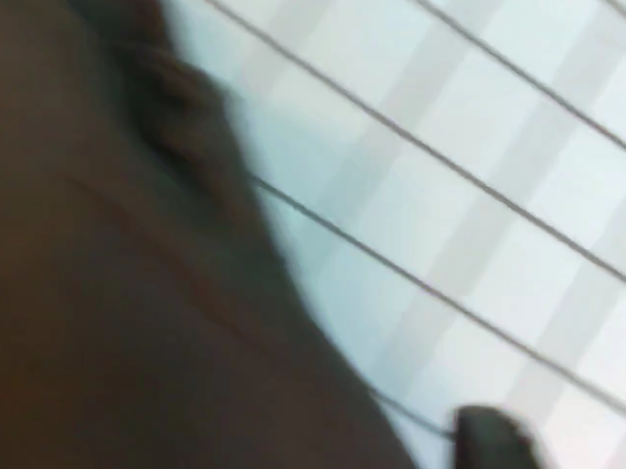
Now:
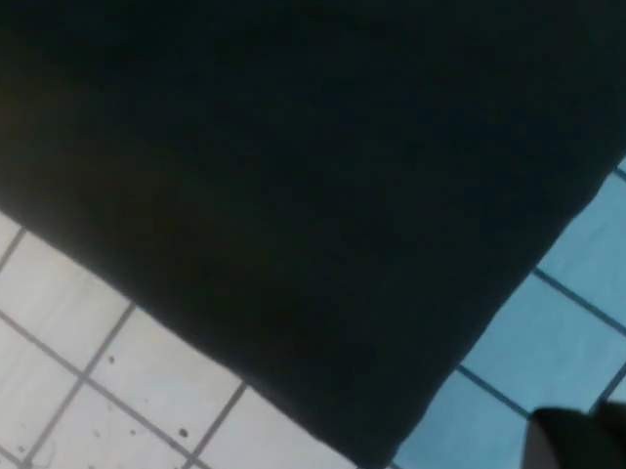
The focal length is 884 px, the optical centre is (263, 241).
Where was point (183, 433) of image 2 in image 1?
out of view
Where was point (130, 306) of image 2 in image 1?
out of view
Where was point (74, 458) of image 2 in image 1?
out of view
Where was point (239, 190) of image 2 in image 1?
out of view
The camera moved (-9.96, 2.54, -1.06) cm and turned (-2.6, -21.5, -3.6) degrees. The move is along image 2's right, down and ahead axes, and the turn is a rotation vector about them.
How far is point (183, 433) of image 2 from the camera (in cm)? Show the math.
Match in image 1: out of view, so can't triangulate
Estimated depth ~ 30.6 cm
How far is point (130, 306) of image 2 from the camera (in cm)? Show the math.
Match in image 1: out of view, so can't triangulate
Estimated depth ~ 30.7 cm
